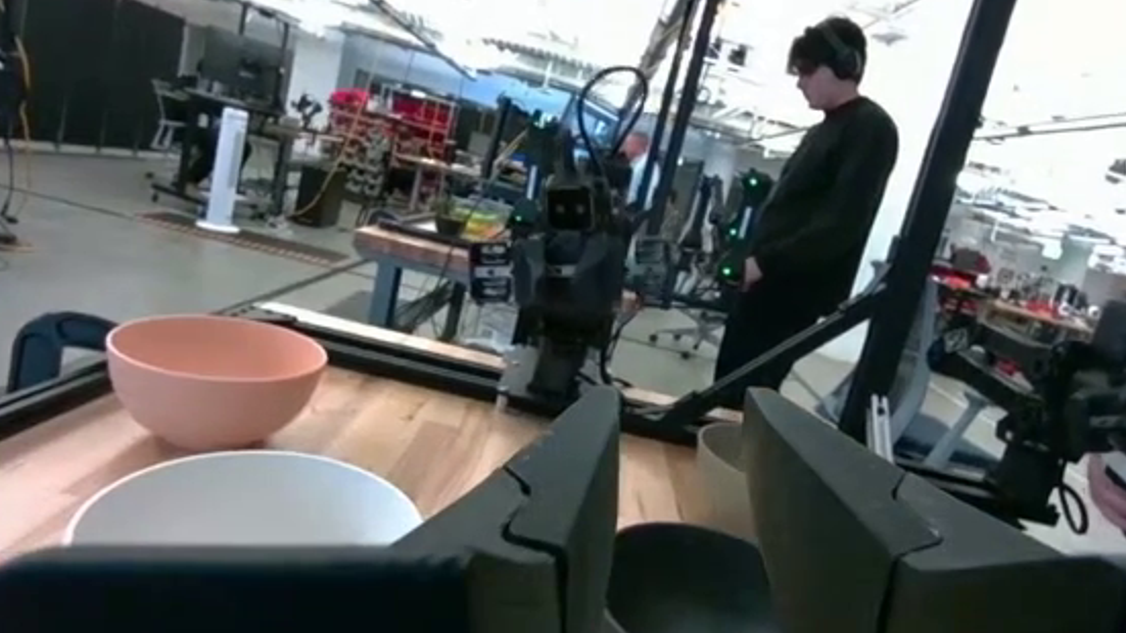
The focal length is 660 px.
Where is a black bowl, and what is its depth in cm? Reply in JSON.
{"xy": [687, 587], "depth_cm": 42.5}
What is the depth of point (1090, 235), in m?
4.404
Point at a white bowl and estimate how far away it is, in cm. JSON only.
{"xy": [240, 501], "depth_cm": 36.8}
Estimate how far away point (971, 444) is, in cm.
246.4
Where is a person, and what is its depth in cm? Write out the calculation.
Pixel: (822, 199)
Opposite edges: (770, 196), (873, 220)
Size in pixels = √((873 − 770)² + (220 − 196)²) = 106 px
Real size ≈ 26.1 cm
Depth = focal length × real size ÷ size in pixels = 660 × 26.1 ÷ 106 = 162.5 cm
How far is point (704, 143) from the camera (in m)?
5.036
